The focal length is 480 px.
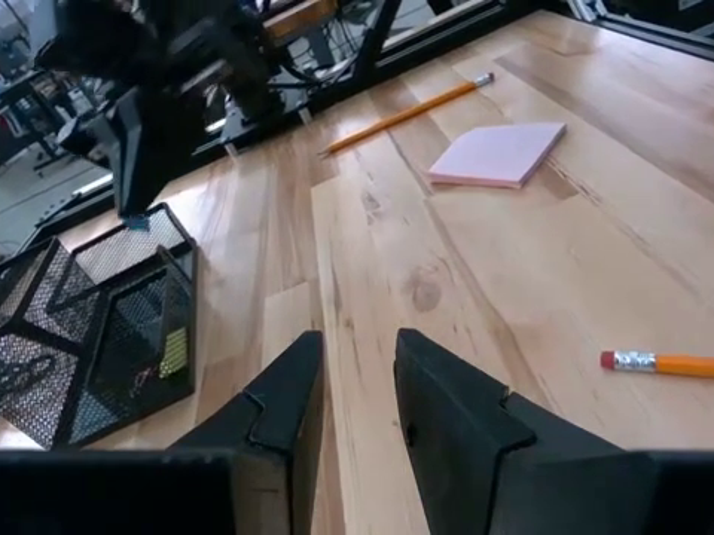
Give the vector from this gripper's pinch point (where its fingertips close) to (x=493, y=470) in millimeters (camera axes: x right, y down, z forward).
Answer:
(15, 6, -48)

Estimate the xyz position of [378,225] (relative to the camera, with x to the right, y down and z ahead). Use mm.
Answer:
(16, -32, 372)

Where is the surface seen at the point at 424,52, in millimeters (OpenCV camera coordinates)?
(83, -267, 606)

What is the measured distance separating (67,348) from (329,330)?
17.0 centimetres

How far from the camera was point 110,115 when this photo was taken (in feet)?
0.942

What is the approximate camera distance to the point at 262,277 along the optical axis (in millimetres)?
378

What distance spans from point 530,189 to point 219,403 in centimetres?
24.8

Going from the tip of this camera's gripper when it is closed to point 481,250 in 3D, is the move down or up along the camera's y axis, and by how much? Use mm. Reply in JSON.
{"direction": "up", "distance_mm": 31}

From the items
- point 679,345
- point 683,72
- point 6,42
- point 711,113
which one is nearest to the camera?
point 679,345

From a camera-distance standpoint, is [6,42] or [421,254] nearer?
[421,254]

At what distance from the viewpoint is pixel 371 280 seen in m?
0.328

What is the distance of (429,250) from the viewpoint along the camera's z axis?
32.7 centimetres

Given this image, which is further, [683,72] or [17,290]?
[683,72]

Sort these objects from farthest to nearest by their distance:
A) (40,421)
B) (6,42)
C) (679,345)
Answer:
(6,42) → (40,421) → (679,345)

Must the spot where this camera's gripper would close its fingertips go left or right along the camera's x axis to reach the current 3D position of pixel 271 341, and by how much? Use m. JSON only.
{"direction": "left", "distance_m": 0.060}

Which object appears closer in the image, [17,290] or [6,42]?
[17,290]

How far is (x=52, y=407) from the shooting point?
0.969ft

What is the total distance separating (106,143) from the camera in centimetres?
29.1

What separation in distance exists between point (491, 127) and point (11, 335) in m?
0.378

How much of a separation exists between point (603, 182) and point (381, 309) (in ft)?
0.529

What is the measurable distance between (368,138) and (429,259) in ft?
0.738

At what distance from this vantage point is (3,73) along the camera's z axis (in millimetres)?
4276

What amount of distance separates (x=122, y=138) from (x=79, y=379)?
160mm

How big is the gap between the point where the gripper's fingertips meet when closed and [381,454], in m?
0.138

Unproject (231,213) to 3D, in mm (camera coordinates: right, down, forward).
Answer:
(-131, -56, 494)

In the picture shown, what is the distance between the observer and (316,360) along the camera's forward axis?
86 mm

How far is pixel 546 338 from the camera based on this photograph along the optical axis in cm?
24.5
